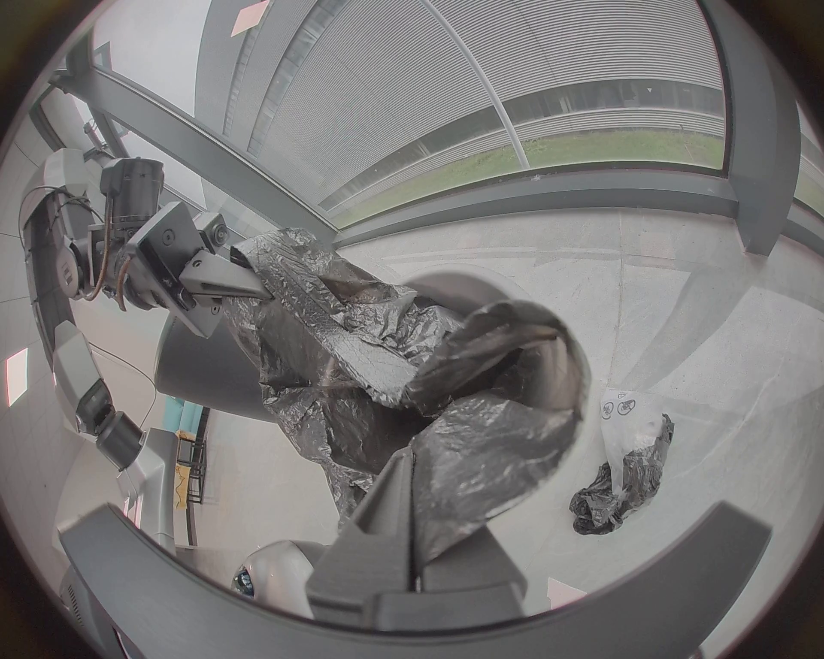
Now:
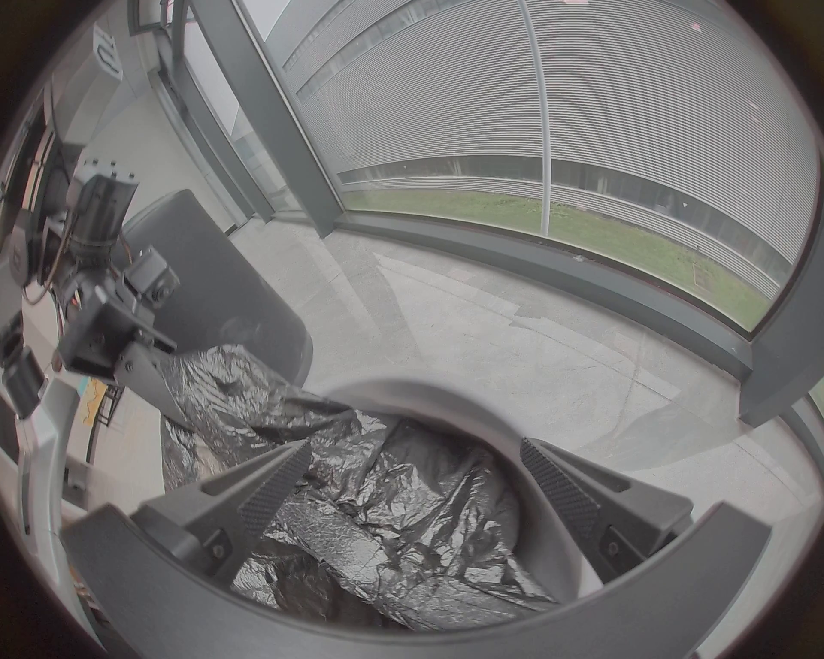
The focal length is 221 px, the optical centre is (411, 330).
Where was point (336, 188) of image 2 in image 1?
[323, 216]
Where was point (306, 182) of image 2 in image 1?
[297, 220]
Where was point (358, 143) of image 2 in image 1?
[324, 170]
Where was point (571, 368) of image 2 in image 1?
[562, 267]
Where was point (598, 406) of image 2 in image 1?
[596, 288]
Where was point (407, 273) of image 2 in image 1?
[407, 255]
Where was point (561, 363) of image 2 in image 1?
[552, 266]
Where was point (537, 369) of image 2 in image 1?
[533, 280]
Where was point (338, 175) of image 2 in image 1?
[319, 205]
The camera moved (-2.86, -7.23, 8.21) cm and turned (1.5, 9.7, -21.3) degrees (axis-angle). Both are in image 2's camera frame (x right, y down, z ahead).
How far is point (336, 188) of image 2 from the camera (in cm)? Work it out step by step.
Match in image 1: (323, 216)
Lens distortion: too large to triangulate
Depth: about 82.0 cm
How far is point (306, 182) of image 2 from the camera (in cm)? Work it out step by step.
Match in image 1: (297, 220)
Lens distortion: too large to triangulate
Depth: about 73.0 cm
